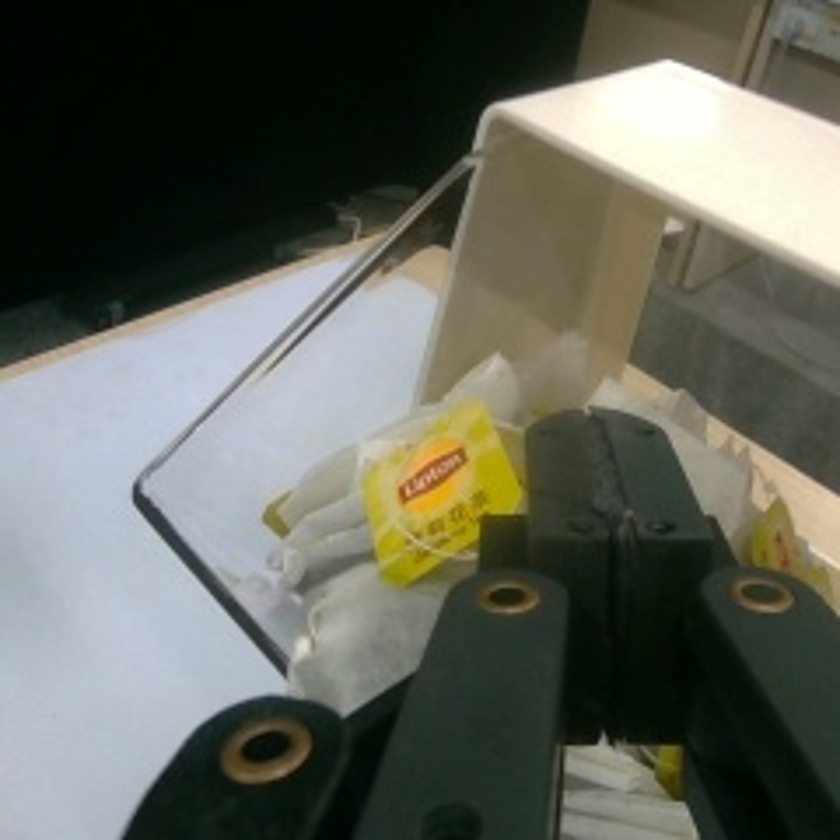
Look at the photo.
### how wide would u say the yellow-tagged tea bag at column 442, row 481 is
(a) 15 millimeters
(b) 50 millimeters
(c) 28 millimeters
(c)

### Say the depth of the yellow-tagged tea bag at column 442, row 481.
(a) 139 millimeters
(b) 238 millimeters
(a)

